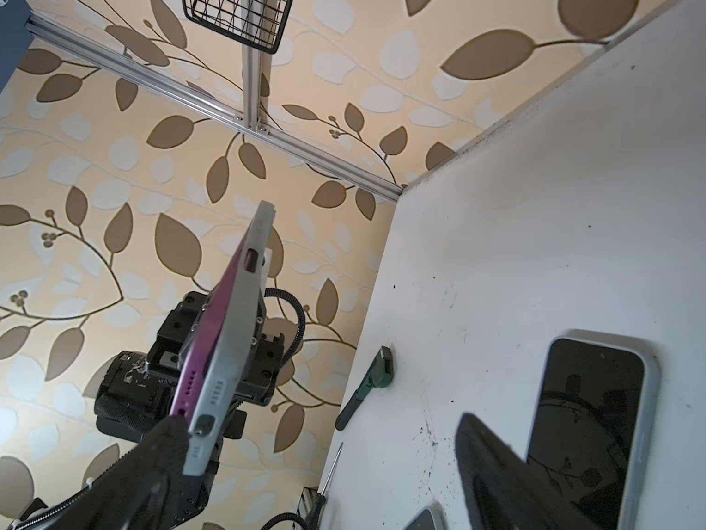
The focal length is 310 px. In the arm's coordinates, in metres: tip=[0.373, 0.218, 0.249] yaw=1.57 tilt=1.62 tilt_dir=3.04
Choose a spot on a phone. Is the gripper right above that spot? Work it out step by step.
Phone: at (593, 419)
Spot straight below the gripper: right of the image
Offset right in the image: about -0.012 m
Offset up in the image: about 0.100 m
Image right, in the arm's axes = (cos(yaw), sin(yaw)) = (cos(1.57), sin(1.57)) = (0.001, 1.000)
Image up, in the arm's axes = (-sin(yaw), cos(yaw)) = (-1.000, 0.001)
Move = offset right * image right + offset up * image up = -0.012 * (0.001, 1.000) + 0.100 * (-1.000, 0.001) = (-0.100, -0.012) m
Target = tip + move = (0.373, 0.218) + (-0.100, -0.012) = (0.273, 0.206) m
Length of the move = sqrt((-0.100)^2 + (-0.012)^2) = 0.101 m
Lined up (within 0.02 m)? 0.101 >= 0.02, so no
